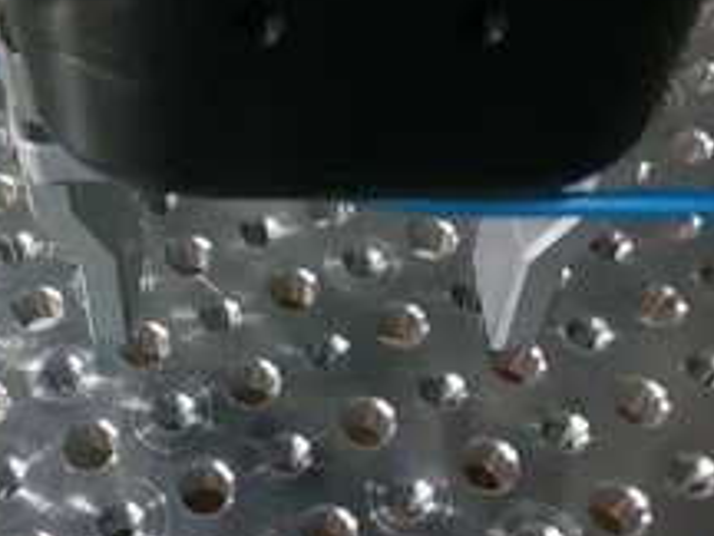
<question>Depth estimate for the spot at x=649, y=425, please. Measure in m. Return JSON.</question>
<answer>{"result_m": 0.170}</answer>
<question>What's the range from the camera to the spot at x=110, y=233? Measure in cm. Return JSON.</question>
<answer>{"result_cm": 14.0}</answer>
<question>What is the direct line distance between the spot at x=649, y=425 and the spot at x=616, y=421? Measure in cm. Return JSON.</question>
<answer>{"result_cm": 0.5}</answer>
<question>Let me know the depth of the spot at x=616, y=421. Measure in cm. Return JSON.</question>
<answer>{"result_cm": 16.9}</answer>
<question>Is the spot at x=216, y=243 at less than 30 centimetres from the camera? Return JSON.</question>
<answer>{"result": true}</answer>
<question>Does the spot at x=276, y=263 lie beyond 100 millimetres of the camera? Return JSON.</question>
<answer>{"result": true}</answer>
